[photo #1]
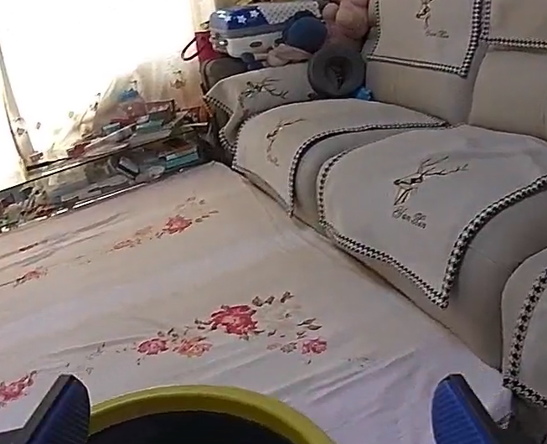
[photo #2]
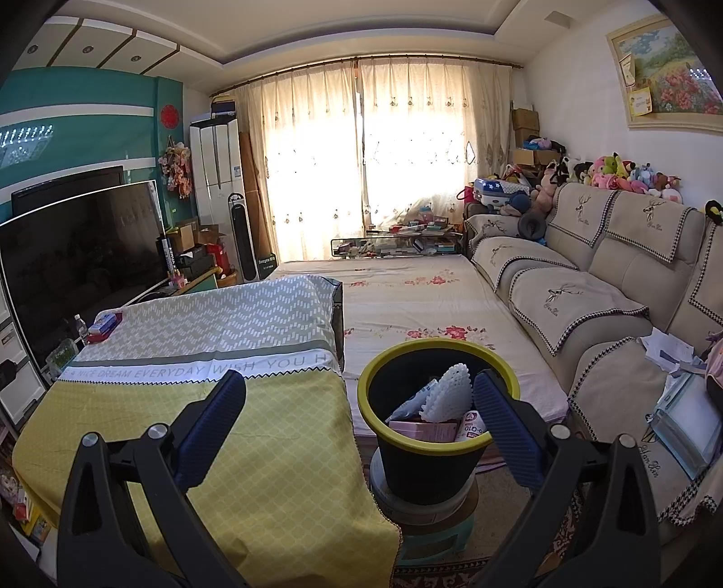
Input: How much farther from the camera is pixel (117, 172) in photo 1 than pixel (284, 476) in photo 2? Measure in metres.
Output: 2.23 metres
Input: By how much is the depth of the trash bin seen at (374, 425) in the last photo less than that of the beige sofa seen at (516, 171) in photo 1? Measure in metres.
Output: 0.70 metres
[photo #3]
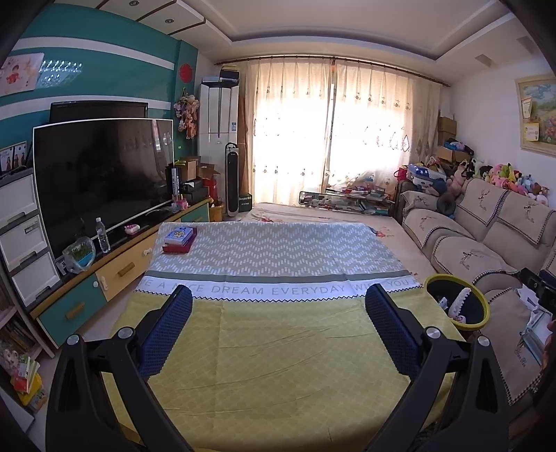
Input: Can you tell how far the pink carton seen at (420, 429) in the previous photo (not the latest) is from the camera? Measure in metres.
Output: 0.34 metres
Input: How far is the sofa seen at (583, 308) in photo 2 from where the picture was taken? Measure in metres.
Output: 0.83 metres
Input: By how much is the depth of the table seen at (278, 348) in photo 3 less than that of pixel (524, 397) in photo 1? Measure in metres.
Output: 0.50 metres
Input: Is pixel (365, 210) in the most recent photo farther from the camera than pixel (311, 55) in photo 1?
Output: Yes
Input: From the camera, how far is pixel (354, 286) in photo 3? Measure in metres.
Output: 0.40 metres
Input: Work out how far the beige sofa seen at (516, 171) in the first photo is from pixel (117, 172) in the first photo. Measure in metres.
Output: 1.93 metres
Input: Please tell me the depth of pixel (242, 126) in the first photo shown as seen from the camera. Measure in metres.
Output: 2.07 metres
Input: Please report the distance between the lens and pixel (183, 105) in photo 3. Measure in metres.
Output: 2.05 metres
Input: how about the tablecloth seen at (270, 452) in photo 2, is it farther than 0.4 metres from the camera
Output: No
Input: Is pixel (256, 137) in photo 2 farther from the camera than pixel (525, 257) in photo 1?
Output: Yes
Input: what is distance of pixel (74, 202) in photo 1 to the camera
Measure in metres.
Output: 2.38 metres
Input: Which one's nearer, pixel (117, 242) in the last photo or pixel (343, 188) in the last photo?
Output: Pixel (117, 242) in the last photo
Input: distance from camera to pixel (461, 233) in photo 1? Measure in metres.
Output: 0.92 metres
